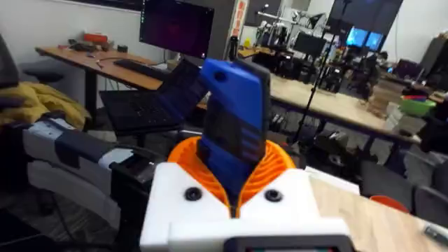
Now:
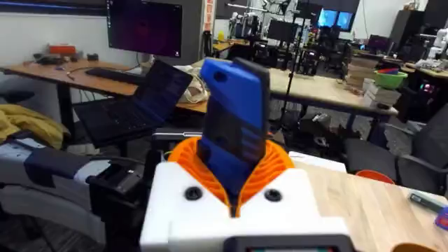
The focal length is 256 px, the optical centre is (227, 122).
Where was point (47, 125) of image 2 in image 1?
[72, 108]
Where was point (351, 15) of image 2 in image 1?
[382, 37]
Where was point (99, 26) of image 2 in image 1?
[133, 20]
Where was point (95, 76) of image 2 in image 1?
[122, 67]
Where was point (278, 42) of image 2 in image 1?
[303, 55]
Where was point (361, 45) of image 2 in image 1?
[389, 68]
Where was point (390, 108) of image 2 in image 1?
[413, 136]
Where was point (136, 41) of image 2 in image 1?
[166, 38]
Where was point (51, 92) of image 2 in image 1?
[79, 77]
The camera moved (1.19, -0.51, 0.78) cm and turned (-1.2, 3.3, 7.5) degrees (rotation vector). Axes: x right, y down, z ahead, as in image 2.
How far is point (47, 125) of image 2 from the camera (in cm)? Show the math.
Match in image 1: (72, 108)
Lens distortion: small
Corrected for the turn = (72, 108) rotated by (1.2, -3.3, -7.5) degrees = (50, 124)
Disparity in x = 50 - 47 = 3 px, too small to triangulate
Depth by eye ≈ 146.1 cm
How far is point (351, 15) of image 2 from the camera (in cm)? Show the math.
Match in image 1: (382, 37)
Lens distortion: small
Corrected for the turn = (382, 37) rotated by (1.2, -3.3, -7.5) degrees = (351, 16)
Disparity in y = 16 - 15 = 1 px, too small to triangulate
Depth by eye ≈ 596.5 cm
